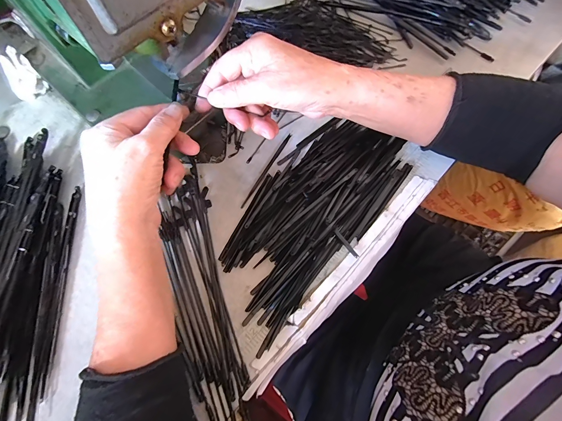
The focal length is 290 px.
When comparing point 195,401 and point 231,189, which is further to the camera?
point 231,189

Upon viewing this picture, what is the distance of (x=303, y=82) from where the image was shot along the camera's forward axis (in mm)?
229

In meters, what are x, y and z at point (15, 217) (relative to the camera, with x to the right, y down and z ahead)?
(-0.250, 0.006, 0.274)

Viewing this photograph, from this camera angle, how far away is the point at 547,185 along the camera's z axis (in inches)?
10.56

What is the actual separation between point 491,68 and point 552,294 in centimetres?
28.3

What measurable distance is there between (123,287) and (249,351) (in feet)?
0.40

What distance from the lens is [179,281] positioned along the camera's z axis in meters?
0.27

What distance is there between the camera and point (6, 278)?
0.856ft

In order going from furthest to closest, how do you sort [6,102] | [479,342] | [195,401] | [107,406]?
[6,102]
[195,401]
[479,342]
[107,406]

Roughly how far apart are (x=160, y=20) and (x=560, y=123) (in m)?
0.32

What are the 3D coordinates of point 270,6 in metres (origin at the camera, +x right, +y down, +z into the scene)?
(-0.014, -0.267, 0.380)

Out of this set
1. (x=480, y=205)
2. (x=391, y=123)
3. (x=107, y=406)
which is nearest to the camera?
(x=107, y=406)

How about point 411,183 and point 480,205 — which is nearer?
point 411,183

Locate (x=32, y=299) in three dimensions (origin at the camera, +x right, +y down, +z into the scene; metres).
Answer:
(-0.224, 0.080, 0.263)

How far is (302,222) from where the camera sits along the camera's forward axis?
27.8 cm

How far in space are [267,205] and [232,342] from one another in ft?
0.42

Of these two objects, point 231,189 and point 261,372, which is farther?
point 231,189

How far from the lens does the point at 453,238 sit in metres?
0.46

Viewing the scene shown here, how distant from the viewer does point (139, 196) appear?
0.20m

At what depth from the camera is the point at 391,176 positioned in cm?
30.3

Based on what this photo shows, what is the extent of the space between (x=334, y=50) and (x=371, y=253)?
9.67 inches

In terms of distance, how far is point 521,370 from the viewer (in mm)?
186

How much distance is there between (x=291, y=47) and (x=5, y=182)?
30.8cm
